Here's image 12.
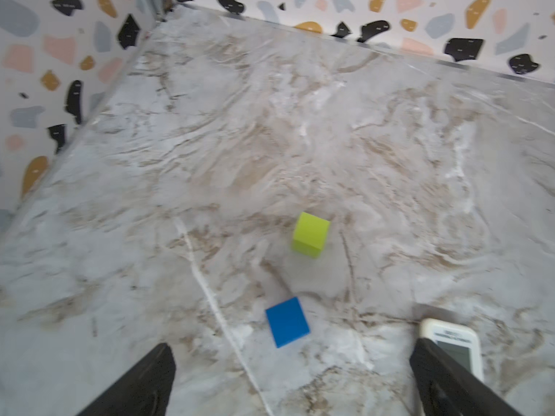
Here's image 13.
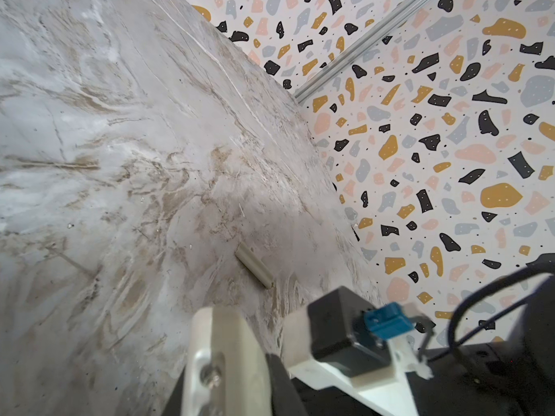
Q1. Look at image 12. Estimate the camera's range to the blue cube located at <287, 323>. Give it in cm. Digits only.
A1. 20.1

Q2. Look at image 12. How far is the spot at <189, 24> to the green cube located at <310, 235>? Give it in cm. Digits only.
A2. 39.3

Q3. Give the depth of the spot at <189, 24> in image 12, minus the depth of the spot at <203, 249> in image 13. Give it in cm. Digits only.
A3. 16.3

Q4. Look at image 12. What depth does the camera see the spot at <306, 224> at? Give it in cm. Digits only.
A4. 23.6

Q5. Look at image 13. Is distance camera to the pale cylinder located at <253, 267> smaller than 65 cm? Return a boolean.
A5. true

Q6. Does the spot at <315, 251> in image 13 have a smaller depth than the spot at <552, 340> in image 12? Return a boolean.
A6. false

